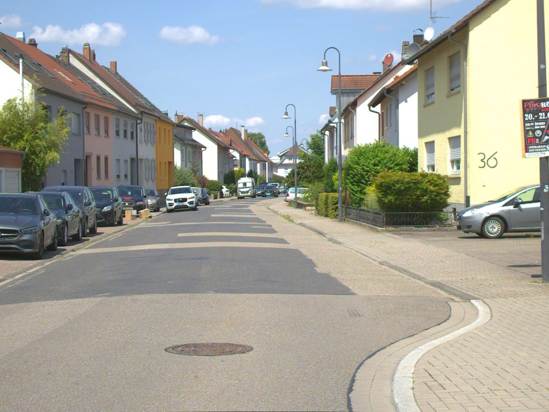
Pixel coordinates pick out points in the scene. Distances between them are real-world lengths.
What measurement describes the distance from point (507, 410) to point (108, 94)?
73.0 metres

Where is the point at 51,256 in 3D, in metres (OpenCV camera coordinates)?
(-5.01, 1.13, 26.45)

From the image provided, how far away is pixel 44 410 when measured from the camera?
8254 millimetres

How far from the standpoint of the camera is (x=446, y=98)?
43918 millimetres

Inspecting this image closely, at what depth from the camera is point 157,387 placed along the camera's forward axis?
30.1ft

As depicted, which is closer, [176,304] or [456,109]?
[176,304]

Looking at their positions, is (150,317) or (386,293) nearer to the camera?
(150,317)

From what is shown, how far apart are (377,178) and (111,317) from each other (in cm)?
3390

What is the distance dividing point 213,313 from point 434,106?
3343 centimetres

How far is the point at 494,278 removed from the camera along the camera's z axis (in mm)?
19472

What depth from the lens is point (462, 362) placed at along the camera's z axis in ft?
33.6

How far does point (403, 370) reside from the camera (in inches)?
398

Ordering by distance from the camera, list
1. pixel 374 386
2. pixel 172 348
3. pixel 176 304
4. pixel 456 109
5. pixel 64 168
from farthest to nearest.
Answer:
pixel 64 168 → pixel 456 109 → pixel 176 304 → pixel 172 348 → pixel 374 386

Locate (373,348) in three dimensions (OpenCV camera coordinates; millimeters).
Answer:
(941, 1344, 11200)

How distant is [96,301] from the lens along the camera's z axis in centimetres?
1574

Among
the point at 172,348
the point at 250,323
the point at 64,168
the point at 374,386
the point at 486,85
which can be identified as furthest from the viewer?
the point at 64,168

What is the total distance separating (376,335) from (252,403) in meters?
3.87

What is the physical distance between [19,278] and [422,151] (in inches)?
1170

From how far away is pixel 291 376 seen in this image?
380 inches

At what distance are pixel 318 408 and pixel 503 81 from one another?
30.7 m

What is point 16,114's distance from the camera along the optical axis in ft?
185

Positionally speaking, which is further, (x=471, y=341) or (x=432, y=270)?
(x=432, y=270)

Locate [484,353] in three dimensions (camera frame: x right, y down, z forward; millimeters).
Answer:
(1909, 1336, 10736)
